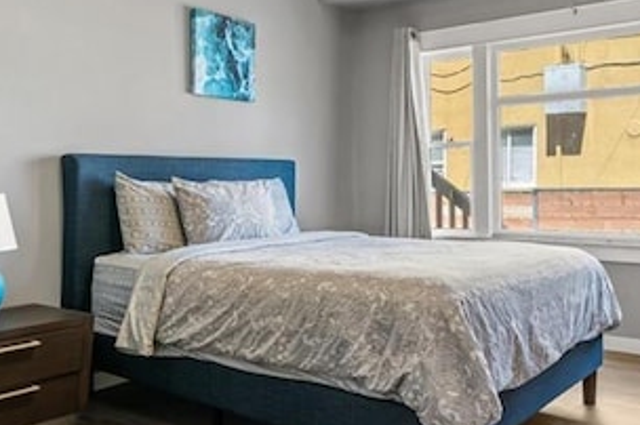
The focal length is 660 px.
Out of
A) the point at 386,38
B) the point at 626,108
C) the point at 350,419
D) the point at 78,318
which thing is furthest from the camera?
the point at 386,38

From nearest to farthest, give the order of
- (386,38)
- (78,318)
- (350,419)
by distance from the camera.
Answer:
(350,419) < (78,318) < (386,38)

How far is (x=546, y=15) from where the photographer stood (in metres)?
4.38

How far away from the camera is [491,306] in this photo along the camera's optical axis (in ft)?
7.53

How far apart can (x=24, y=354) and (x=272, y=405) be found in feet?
3.46

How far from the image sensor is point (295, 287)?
2.52 meters

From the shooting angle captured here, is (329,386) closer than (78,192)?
Yes

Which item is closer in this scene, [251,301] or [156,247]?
[251,301]

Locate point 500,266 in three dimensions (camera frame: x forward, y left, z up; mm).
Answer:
(2610, -719, -211)

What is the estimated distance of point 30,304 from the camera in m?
3.33

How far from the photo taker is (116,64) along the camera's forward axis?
147 inches

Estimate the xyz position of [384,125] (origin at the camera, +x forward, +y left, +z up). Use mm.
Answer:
(5260, -524, 709)

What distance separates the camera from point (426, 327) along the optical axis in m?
2.15

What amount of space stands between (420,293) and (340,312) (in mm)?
315

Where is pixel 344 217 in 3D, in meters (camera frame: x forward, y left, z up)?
(5.44, -0.21, -0.04)

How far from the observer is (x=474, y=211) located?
4.92 meters

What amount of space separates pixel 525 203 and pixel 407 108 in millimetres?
1131

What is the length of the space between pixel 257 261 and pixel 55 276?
1302 mm

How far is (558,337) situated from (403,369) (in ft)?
2.80

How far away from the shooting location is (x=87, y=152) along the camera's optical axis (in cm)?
359

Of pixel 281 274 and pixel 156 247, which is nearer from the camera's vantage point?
pixel 281 274

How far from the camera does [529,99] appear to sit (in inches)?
184

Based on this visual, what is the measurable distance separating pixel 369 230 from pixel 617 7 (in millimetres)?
2427
